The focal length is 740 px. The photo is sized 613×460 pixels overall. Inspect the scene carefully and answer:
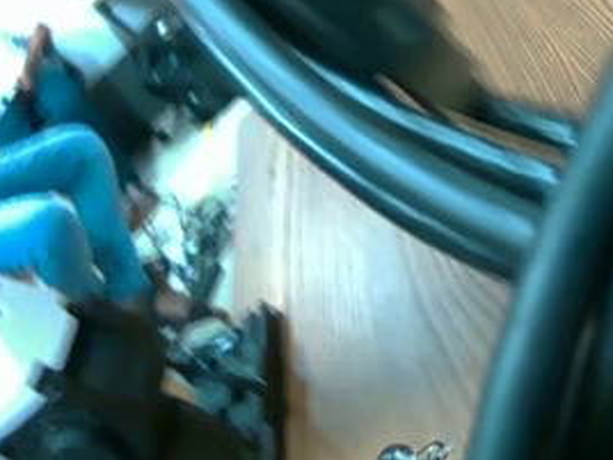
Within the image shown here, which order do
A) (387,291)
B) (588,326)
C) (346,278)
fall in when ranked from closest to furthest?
(588,326) < (387,291) < (346,278)

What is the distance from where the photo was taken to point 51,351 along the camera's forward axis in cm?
39.6

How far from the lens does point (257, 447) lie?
0.484 meters

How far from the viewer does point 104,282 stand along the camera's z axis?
190.9cm

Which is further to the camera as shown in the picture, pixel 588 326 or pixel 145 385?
pixel 145 385

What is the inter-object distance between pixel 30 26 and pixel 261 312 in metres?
3.016

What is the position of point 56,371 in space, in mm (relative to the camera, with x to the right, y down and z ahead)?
(-117, 68, 392)

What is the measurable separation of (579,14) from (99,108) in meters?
3.024

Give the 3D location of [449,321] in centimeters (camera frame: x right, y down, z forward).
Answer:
(9.0, 5.7, 45.8)

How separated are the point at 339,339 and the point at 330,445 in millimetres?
82

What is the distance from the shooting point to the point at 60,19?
129.64 inches

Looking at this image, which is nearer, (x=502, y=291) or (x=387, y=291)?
(x=502, y=291)

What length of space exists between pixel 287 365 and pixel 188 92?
9.462ft

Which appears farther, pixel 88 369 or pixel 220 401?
pixel 220 401

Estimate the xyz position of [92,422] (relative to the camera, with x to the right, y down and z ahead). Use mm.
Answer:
(-103, 95, 400)

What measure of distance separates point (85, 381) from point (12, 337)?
0.040 metres

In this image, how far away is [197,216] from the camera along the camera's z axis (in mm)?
2770

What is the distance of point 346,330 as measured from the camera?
0.530 metres

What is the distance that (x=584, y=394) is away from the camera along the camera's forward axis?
0.062 meters

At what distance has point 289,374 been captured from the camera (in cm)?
55.0

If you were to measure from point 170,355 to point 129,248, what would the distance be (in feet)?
5.274

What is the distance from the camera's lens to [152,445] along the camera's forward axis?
0.427 m

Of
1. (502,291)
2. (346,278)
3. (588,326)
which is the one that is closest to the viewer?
(588,326)
